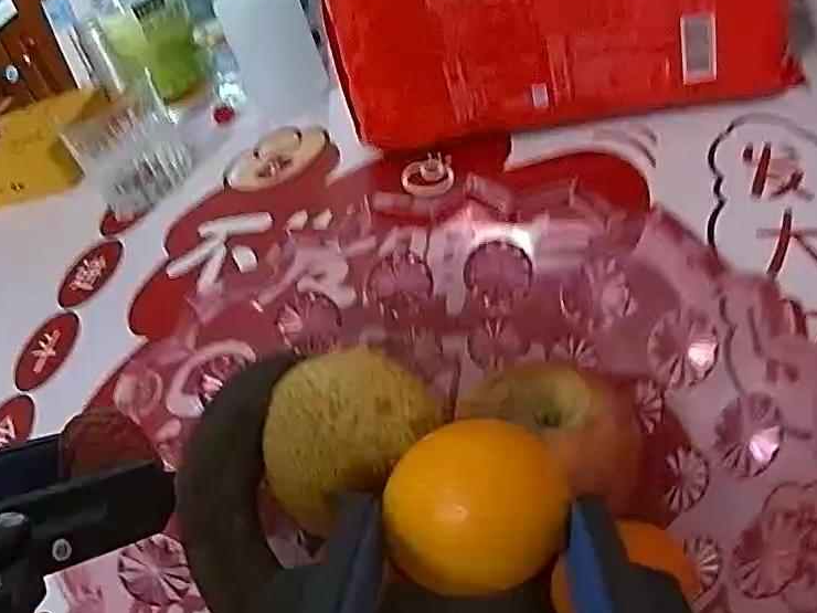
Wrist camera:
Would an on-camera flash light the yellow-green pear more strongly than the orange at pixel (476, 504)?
No.
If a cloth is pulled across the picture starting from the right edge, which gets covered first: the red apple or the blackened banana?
The red apple.
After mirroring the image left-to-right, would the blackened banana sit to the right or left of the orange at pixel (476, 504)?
Right.
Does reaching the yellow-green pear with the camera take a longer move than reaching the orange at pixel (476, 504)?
Yes.
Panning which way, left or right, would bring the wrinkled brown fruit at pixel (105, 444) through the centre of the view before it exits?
Left.
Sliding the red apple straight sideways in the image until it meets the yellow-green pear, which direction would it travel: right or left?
Left.
